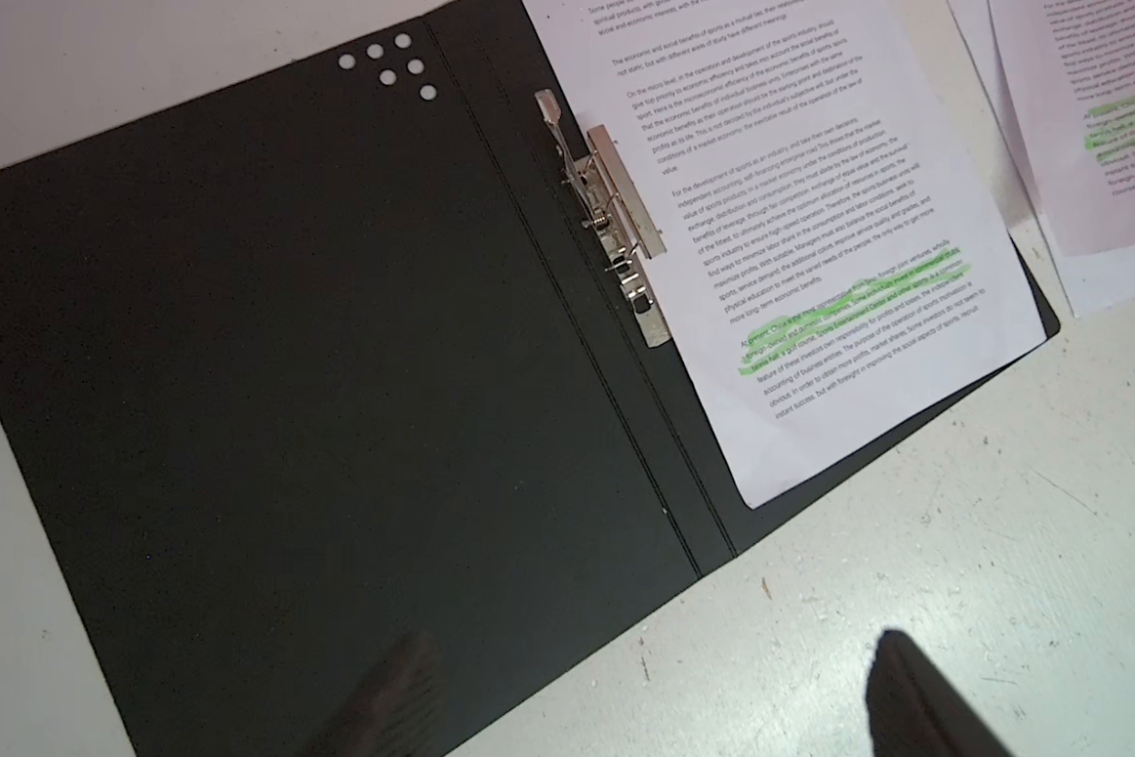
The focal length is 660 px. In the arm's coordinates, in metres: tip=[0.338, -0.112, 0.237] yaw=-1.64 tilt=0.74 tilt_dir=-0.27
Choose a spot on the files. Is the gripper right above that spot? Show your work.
Files: pixel (796, 188)
Going straight down, the gripper lands at: (551, 550)
Error right in the image ≈ 0.133 m
Error up in the image ≈ 0.181 m
Image right, in the arm's axes = (cos(yaw), sin(yaw)) = (cos(-1.64), sin(-1.64)) = (-0.069, -0.998)
Image up, in the arm's axes = (-sin(yaw), cos(yaw)) = (0.998, -0.069)
Move = error right * image right + error up * image up = 0.133 * (-0.069, -0.998) + 0.181 * (0.998, -0.069) = (0.171, -0.145) m
Goal = tip + move = (0.338, -0.112) + (0.171, -0.145) = (0.509, -0.257) m
Length of the move = sqrt(0.171^2 + (-0.145)^2) = 0.224 m
Lined up (within 0.02 m)? 0.224 >= 0.02, so no
